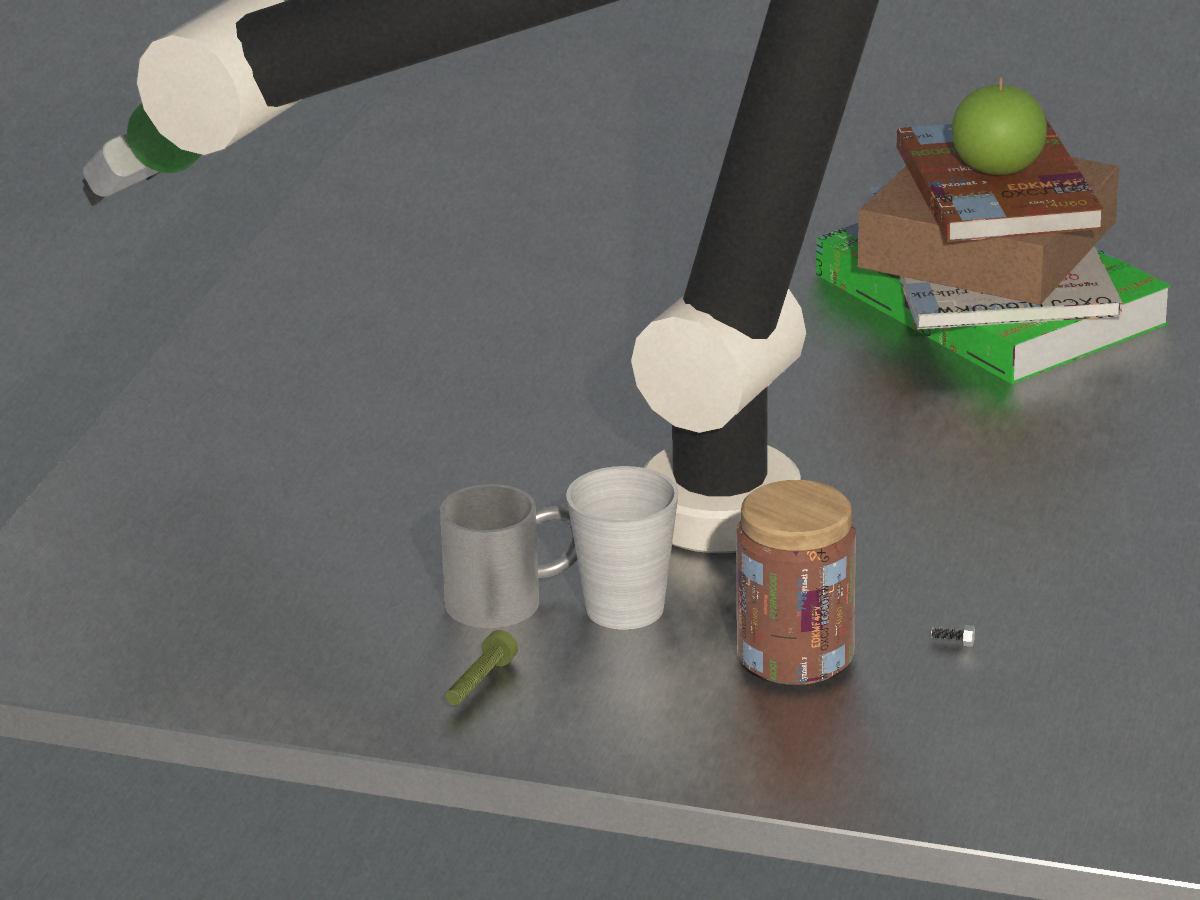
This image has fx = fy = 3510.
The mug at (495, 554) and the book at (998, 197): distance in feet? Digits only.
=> 1.9
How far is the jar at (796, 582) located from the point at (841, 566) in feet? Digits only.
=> 0.1
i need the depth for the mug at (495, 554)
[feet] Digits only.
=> 7.9
